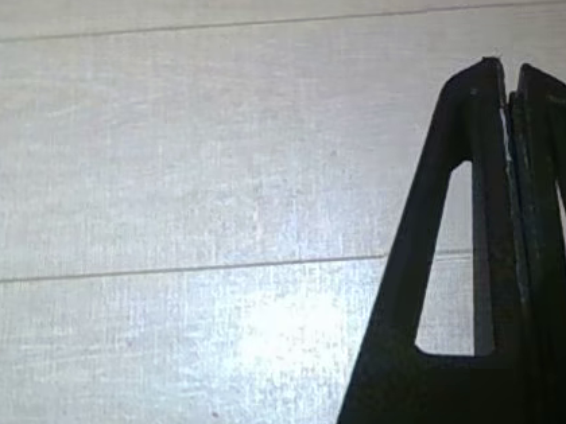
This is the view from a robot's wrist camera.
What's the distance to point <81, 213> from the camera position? 70.7 cm
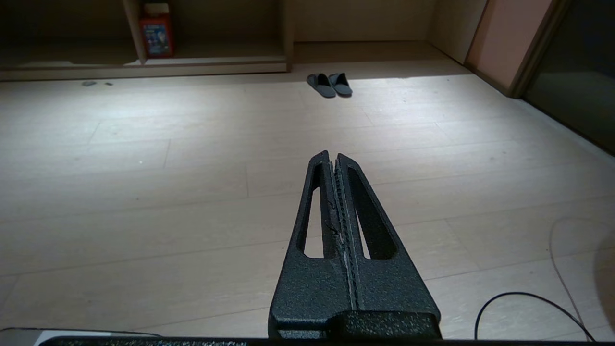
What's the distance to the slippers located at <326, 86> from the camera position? 171.6 cm
